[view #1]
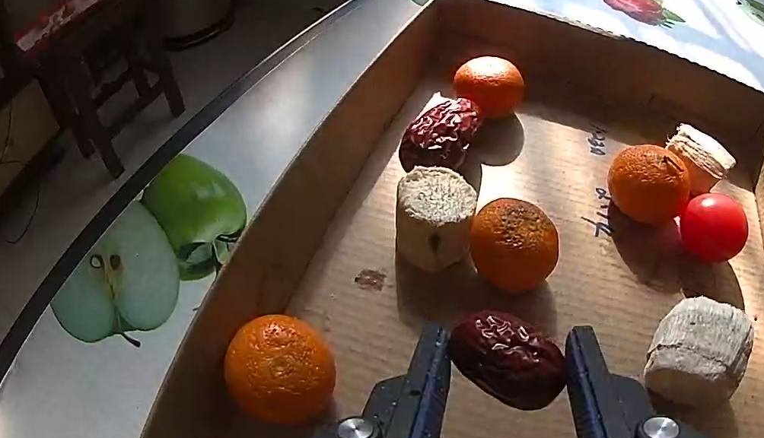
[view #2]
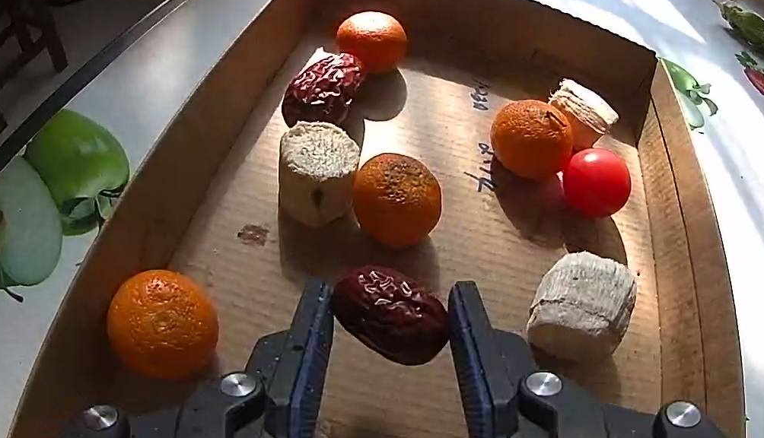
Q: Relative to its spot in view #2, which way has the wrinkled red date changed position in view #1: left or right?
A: right
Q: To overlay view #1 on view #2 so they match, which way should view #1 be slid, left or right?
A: left
